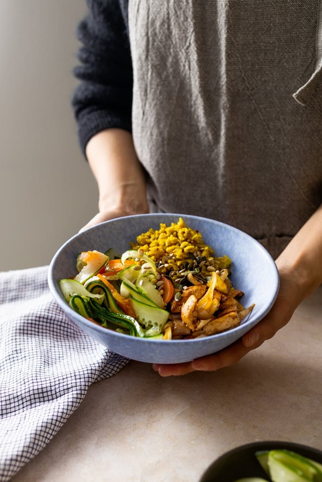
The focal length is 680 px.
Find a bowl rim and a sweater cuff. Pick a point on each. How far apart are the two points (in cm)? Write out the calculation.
Bowl rim: pixel (148, 340), depth ≈ 55.7 cm
Sweater cuff: pixel (99, 125), depth ≈ 89.1 cm
Offset in the image plane ≈ 24.3 cm
Depth offset = 89.1 - 55.7 = 33.4 cm
Distance = sqrt(offset in the image plane^2 + depth offset^2) = sqrt(24.3^2 + 33.4^2) = 41.3 cm
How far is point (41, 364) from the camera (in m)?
0.64
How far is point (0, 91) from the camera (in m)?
1.18
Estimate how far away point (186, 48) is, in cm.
73.8
